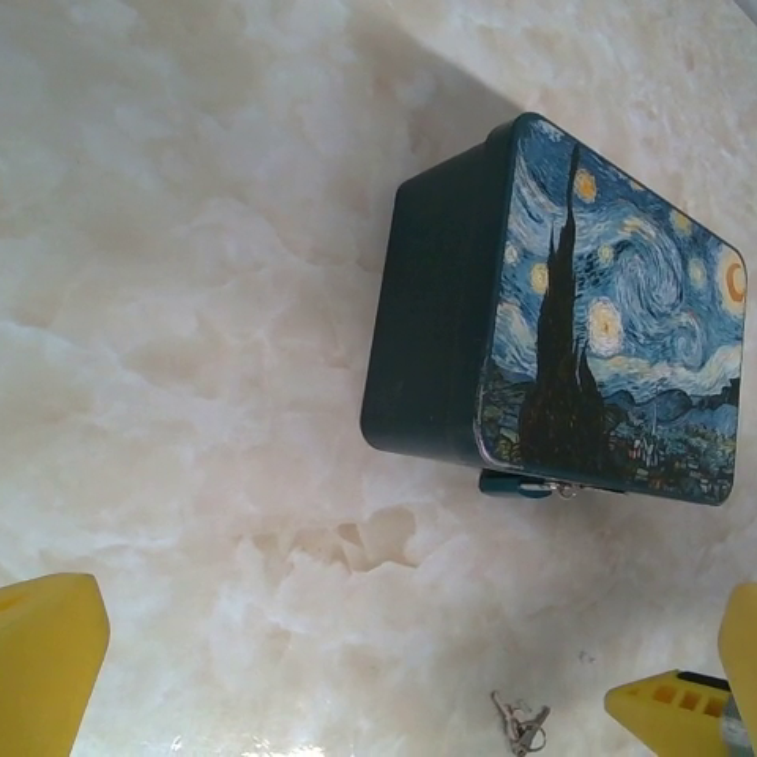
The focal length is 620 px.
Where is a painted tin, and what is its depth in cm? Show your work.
Location: (609, 316)
Endpoints: (542, 478), (594, 151)
Size in pixels = √((594 − 542)² + (478 − 151)²) = 331 px
True size ≈ 12.9 cm
Distance from the camera = focal length × true size / size in pixels = 620 × 12.9 / 331 = 24.2 cm
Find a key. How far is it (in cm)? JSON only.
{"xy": [516, 726], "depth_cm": 30.9}
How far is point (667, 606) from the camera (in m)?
0.40
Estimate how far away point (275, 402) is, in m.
0.24
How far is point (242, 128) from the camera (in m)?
0.23
